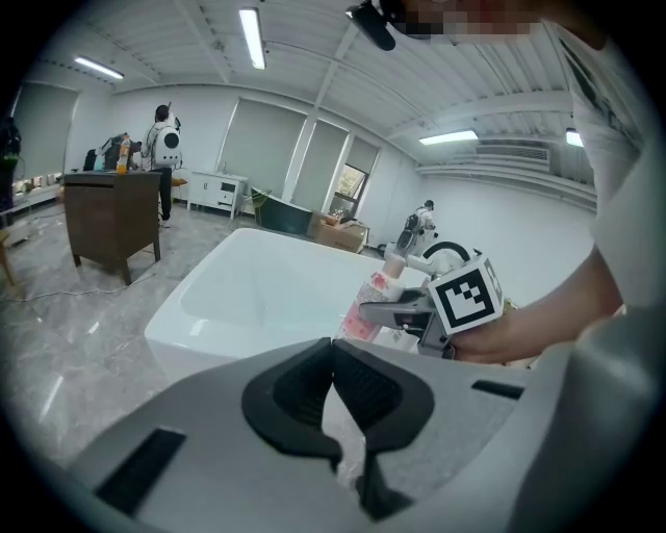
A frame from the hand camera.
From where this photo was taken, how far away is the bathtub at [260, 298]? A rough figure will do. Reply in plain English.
I'd say 0.9 m.
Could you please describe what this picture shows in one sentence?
A fisheye view from a gripper shows a bright white room with a white tub, a second gripper with a black-and-white marker holding a pink patterned bottle, and people standing in the background near furniture.
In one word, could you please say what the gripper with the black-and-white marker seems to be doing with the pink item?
Holding
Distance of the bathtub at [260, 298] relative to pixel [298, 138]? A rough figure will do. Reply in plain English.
My estimate is 3.6 m.
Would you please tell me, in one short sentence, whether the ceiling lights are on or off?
The ceiling lights are on.
